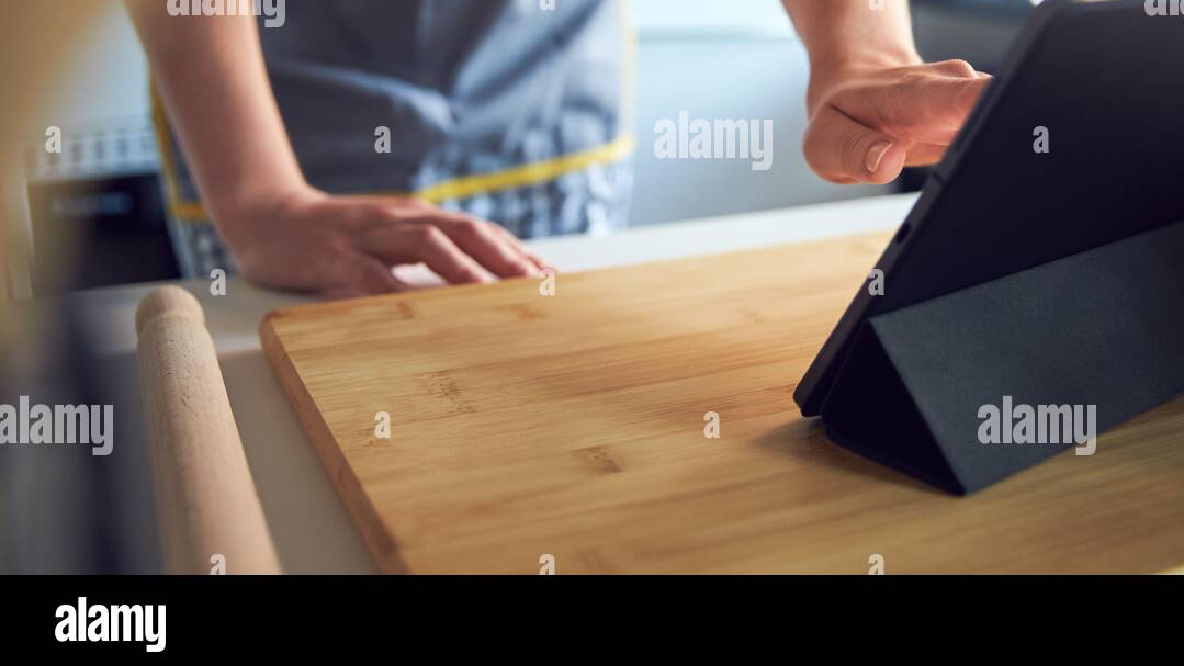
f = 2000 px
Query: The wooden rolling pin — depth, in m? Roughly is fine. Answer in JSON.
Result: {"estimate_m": 0.90}
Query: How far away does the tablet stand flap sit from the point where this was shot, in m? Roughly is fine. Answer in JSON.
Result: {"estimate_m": 0.95}
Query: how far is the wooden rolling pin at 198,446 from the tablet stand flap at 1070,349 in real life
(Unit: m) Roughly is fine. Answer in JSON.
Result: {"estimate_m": 0.41}
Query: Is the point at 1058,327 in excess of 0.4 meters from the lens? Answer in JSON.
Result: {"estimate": true}
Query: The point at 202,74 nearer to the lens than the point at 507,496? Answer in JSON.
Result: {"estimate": false}
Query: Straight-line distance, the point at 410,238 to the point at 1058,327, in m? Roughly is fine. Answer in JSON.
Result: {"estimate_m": 0.41}
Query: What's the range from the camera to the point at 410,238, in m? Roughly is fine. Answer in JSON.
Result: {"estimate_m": 1.17}
